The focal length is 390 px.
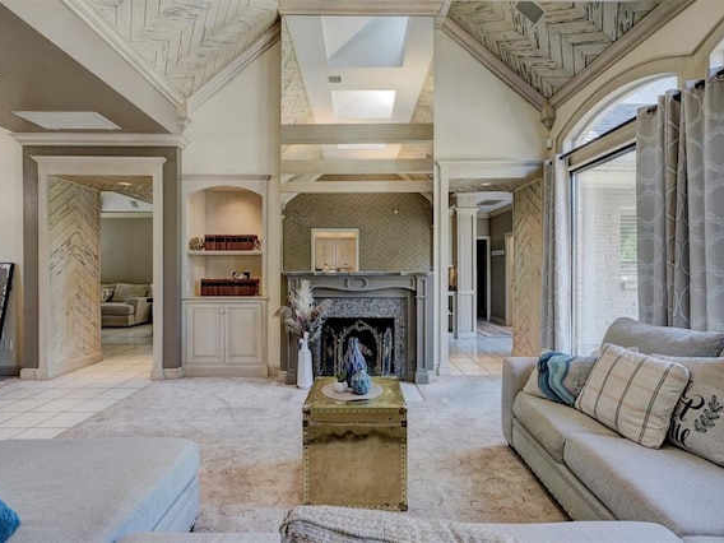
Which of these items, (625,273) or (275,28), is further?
(275,28)

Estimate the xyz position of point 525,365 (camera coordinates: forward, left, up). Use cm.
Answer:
(278, -117, -67)

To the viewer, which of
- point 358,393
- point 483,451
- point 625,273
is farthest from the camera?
point 625,273

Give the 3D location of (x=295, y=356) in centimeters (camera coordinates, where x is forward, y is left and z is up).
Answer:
(455, 79, -100)

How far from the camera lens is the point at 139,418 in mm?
3398

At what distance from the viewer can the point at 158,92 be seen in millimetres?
4223

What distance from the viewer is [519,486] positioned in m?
2.33

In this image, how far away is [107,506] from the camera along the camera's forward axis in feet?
4.26

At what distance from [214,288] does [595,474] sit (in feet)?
14.4

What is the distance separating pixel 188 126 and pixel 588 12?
177 inches

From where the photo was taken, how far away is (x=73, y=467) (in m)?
1.57

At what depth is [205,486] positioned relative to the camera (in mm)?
2311

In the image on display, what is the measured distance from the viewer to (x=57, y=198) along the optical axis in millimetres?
4836

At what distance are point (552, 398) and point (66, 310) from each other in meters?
5.61

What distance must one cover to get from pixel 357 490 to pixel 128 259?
418 inches

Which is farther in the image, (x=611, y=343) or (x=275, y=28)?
(x=275, y=28)

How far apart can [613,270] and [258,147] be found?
4337 mm

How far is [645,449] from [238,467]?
2.28 meters

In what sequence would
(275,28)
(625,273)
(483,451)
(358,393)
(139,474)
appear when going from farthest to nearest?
(275,28)
(625,273)
(483,451)
(358,393)
(139,474)

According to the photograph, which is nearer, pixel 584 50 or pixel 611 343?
pixel 611 343

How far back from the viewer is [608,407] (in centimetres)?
205

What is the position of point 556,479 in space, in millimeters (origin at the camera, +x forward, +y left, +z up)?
(2042, -1018, -1092)

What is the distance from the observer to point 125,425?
326cm
